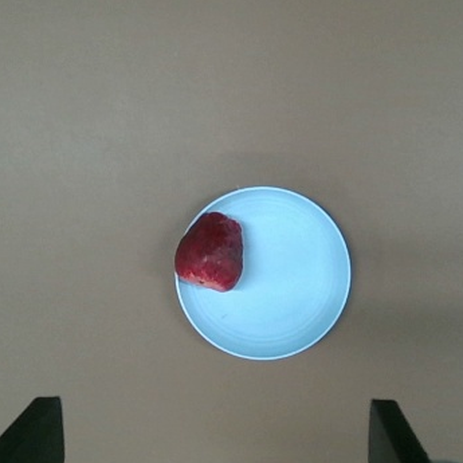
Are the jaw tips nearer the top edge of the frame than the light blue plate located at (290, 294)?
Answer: no
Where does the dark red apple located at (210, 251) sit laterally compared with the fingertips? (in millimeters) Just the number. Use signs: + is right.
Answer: -30
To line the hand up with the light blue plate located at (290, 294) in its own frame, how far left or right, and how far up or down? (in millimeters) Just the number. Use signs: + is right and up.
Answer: [59, -48]
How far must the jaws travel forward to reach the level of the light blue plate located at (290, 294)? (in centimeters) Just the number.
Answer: 44.3
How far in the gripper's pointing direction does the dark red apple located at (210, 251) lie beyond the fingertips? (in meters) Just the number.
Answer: 0.378
